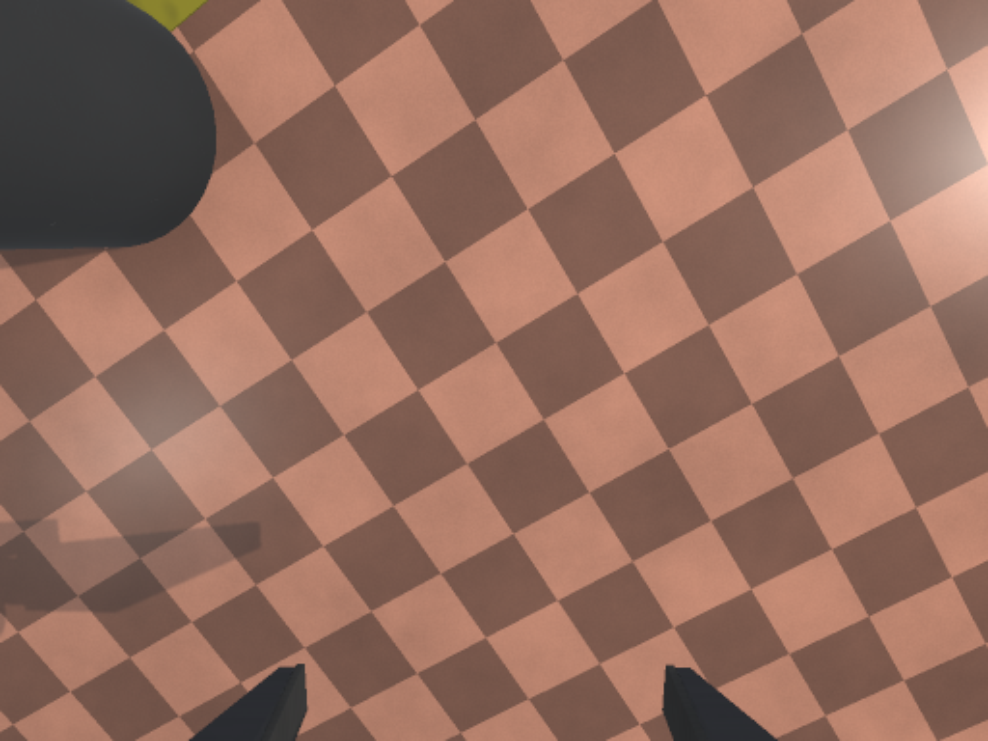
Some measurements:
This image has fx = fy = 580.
Laterally, the surface at [375, 390] lies away from the gripper tips by 4.1 centimetres to the left.
In the photo, the surface at [689, 136] is found to the right of the gripper.
From the end effector fingertips to the surface at [193, 398] it is 16.3 centimetres.
In the camera picture, the jaws need to travel toward the surface at [375, 390] by going up.
In the gripper's forward direction, the gap from the tips to the surface at [689, 136] measures 10.6 centimetres.
The up/down offset of the surface at [689, 136] from the tool axis, in the tool frame, is 11.9 centimetres up.
